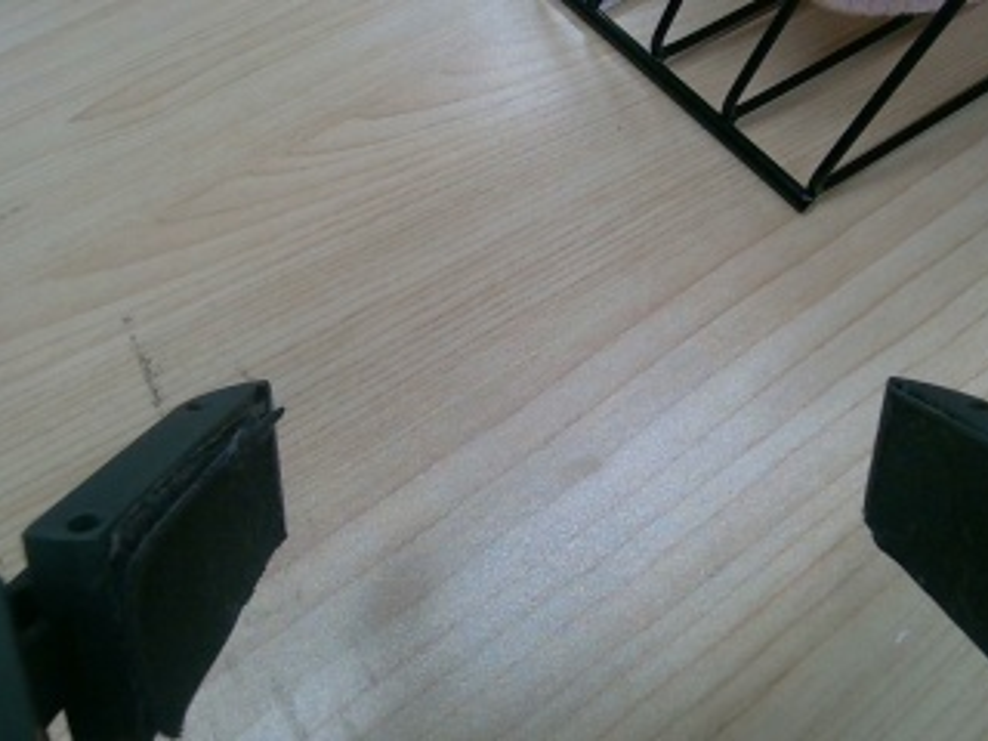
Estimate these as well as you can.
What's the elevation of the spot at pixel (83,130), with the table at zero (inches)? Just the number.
0.0

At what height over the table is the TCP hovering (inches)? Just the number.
1.4

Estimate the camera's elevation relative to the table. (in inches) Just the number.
5.6

